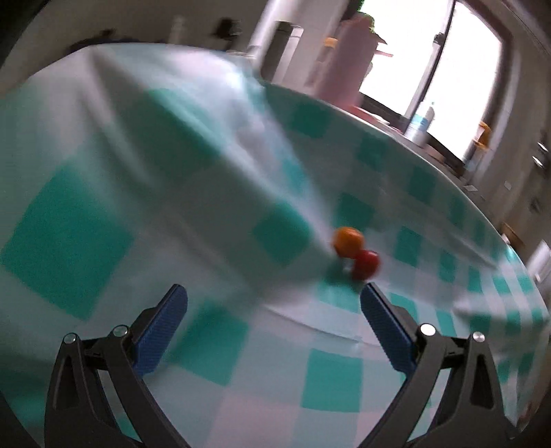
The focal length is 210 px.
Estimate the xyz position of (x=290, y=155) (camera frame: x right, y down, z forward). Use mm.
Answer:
(21, -96, 277)

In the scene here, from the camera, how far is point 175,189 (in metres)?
0.11

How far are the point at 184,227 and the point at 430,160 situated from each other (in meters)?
1.10

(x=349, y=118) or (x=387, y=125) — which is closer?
(x=349, y=118)

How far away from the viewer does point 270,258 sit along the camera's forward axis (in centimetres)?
17.5

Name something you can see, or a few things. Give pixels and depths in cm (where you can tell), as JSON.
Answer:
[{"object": "window", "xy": [430, 65]}, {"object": "orange round fruit", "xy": [348, 241], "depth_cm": 24.4}, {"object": "teal-and-white checked cloth", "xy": [193, 179], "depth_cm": 11.5}]

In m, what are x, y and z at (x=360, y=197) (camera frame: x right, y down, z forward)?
(0.123, -0.041, 0.289)

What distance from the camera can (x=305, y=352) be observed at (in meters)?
0.16

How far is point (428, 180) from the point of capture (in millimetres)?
298

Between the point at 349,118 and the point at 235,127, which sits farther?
the point at 349,118

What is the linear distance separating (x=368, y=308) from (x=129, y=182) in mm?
139

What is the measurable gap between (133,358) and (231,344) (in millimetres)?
99

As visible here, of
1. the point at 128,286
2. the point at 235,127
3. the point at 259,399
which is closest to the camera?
the point at 128,286

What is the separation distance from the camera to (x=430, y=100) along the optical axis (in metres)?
0.68

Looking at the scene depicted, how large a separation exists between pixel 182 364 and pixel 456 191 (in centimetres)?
49.2

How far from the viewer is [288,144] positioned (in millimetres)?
282

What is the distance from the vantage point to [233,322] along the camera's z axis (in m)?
0.15

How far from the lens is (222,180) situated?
12.7 centimetres
